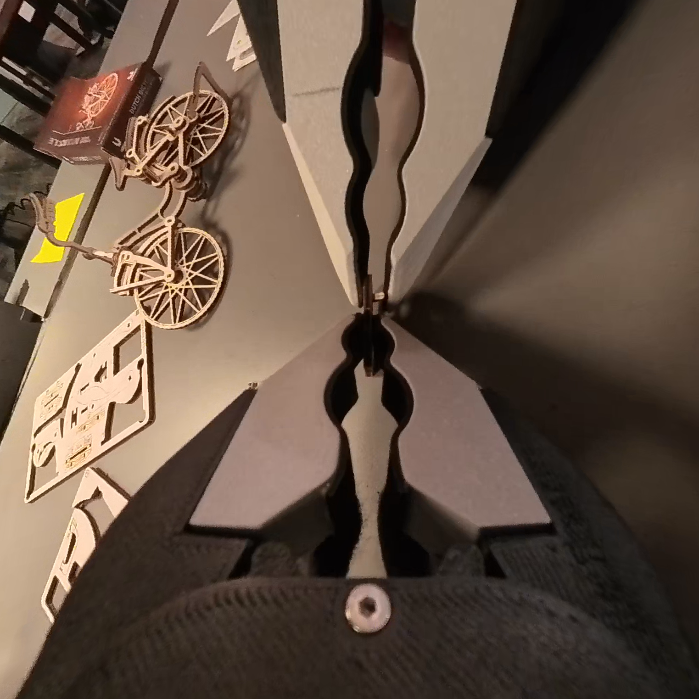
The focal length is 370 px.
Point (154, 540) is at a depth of 0.06 metres.
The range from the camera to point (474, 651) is 0.04 metres.
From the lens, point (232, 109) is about 0.28 metres away.
